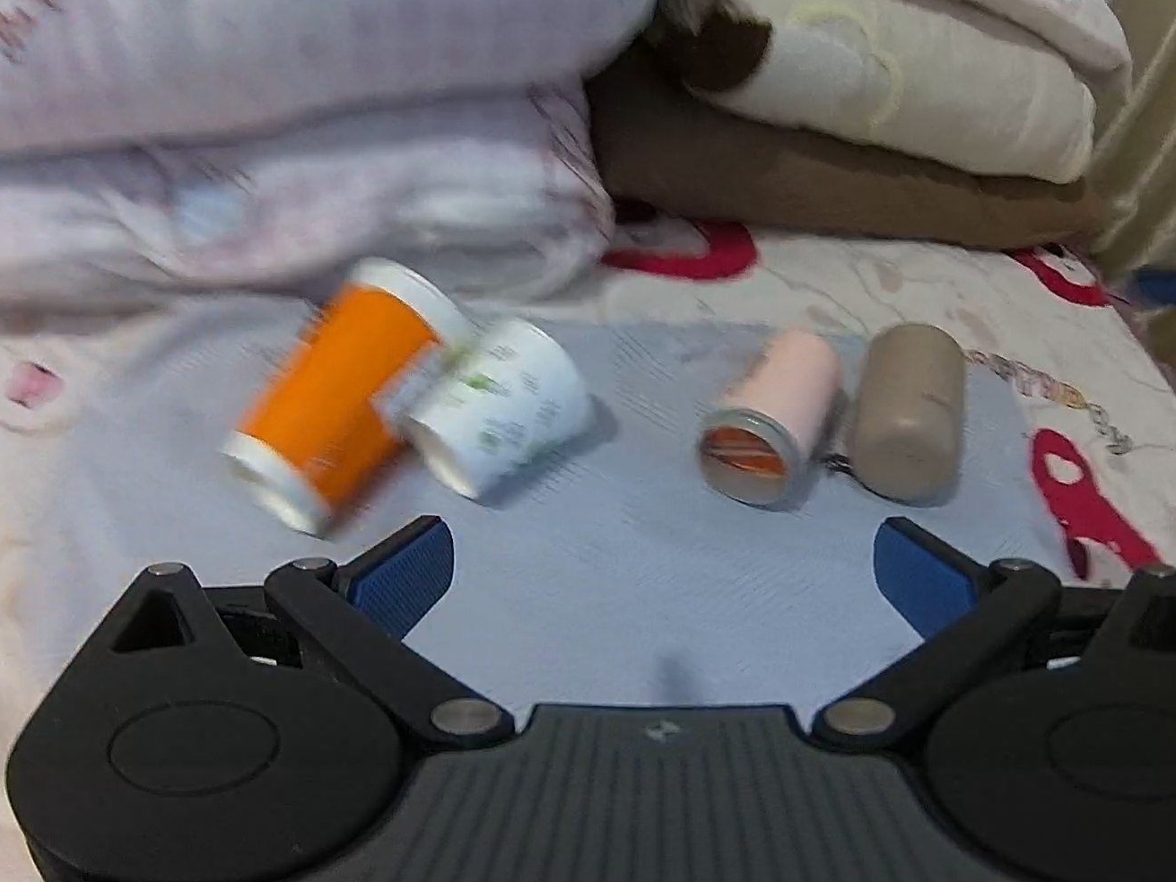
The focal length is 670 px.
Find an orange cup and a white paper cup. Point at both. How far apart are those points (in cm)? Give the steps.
Orange cup: at (318, 433), depth: about 28.9 cm
White paper cup: at (513, 397), depth: about 33.5 cm
Offset in the image plane: about 9.0 cm
Depth offset = 33.5 - 28.9 = 4.6 cm
Straight-line distance = sqrt(offset in the image plane^2 + depth offset^2) = sqrt(9.0^2 + 4.6^2) = 10.1 cm
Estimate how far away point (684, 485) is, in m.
0.392
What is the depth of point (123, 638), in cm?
6.3
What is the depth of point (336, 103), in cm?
35.0
